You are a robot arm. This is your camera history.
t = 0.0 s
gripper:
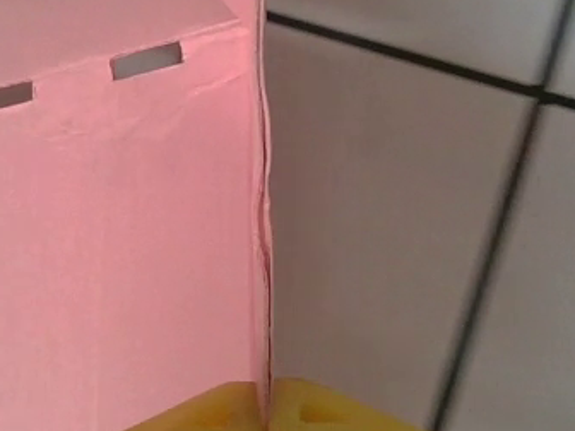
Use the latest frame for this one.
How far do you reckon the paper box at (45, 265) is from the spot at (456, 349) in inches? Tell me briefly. Roughly 4.0 inches in a straight line.
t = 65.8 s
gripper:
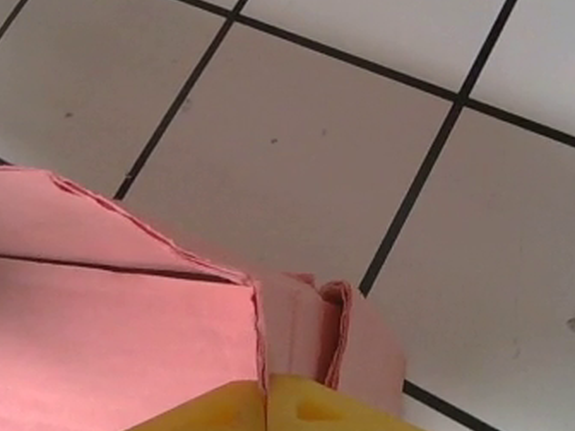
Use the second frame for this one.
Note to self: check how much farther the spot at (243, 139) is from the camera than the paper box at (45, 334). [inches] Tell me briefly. About 5.0 inches further away.
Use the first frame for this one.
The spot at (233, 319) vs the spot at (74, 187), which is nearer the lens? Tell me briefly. The spot at (233, 319), it seems.
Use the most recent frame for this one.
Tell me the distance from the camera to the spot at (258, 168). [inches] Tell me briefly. It's about 10.0 inches away.
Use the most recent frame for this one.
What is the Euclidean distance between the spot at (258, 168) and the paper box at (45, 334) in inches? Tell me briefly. Best guess: 5.3 inches.
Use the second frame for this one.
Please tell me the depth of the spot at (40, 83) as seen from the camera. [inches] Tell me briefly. I'd say 11.2 inches.
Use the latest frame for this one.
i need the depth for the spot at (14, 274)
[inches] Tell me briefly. Depth: 5.3 inches.
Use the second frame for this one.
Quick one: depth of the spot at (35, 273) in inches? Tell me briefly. The camera is 5.2 inches from the spot at (35, 273).
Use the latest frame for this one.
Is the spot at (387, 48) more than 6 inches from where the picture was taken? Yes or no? Yes.
